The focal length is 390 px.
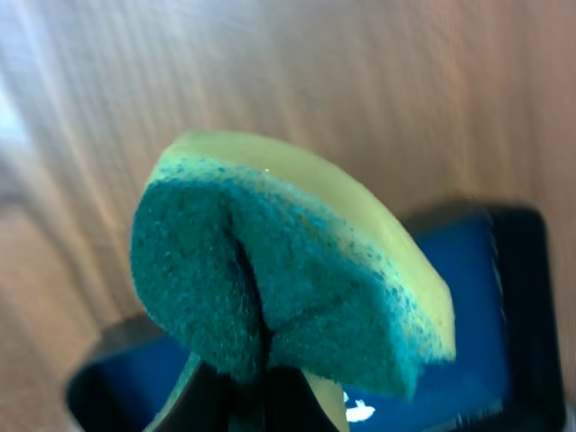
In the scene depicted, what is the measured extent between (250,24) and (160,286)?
0.163 m

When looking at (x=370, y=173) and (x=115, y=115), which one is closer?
(x=115, y=115)

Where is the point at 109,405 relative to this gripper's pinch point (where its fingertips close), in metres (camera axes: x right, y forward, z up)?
(-0.103, 0.141, -0.086)

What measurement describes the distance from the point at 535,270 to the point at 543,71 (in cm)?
11.3

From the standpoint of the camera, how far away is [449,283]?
260 millimetres

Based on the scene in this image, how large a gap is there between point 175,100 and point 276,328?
15.5 cm

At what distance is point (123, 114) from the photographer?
193mm

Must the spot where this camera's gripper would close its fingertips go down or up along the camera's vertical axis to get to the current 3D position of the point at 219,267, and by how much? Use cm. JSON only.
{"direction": "up", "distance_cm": 2.5}

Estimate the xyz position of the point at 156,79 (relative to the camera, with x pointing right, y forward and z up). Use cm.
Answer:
(-6.7, 19.1, 6.9)

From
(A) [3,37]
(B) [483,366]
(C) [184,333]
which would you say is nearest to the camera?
(C) [184,333]

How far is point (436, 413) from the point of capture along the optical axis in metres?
0.292

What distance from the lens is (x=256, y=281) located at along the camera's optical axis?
74 mm

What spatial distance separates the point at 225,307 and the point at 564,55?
0.256 m

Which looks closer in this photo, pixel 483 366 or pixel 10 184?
pixel 10 184

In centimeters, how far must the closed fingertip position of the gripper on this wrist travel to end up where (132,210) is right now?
14.2

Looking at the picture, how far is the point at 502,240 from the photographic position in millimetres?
246

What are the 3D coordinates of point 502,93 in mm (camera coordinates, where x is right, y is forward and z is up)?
(121, 233, 70)

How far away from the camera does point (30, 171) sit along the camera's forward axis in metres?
0.191

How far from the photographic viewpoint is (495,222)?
0.245 m

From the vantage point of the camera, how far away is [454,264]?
0.256 metres

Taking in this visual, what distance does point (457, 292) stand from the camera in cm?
26.3

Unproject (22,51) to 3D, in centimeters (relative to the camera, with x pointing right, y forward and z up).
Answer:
(-12.8, 17.5, 8.0)

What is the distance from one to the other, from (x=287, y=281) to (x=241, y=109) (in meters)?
0.150

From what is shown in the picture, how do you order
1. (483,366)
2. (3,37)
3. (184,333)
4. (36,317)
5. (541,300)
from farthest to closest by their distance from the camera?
(483,366) > (541,300) > (36,317) > (3,37) > (184,333)

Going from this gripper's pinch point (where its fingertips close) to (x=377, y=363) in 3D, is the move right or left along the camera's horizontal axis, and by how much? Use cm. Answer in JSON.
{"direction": "right", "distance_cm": 2.7}

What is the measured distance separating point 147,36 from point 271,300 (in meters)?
0.165
